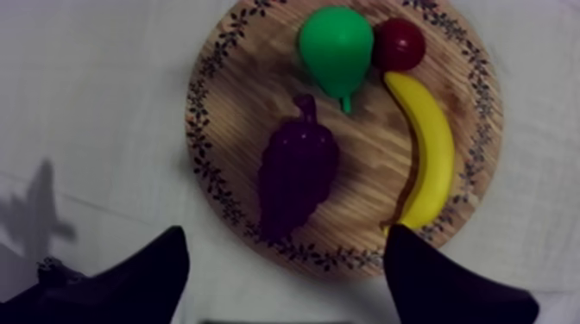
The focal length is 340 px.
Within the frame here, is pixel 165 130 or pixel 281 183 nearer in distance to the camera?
pixel 281 183

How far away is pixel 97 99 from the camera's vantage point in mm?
335

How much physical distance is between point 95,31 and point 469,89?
0.416m

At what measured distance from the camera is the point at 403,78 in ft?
0.895

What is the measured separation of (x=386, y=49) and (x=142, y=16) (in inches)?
10.31

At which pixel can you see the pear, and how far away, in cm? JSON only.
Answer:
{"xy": [335, 44], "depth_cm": 24.8}

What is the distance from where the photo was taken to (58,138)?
1.141 ft

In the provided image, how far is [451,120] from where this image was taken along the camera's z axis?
28.5 centimetres

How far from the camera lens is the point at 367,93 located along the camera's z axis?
299 millimetres

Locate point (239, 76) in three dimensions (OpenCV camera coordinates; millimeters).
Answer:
(-57, -83, 308)

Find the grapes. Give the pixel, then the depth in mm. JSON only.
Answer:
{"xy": [298, 177], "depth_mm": 270}

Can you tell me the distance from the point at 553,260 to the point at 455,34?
0.273 meters

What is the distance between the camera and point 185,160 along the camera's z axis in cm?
32.8

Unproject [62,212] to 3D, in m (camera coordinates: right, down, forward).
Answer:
(-0.311, 0.065, 0.358)

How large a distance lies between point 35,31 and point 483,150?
57.7cm

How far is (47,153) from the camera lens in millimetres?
353

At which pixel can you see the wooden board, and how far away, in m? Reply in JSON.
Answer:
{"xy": [234, 81], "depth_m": 0.308}

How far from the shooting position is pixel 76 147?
13.58 inches

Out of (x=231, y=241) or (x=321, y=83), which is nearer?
(x=321, y=83)
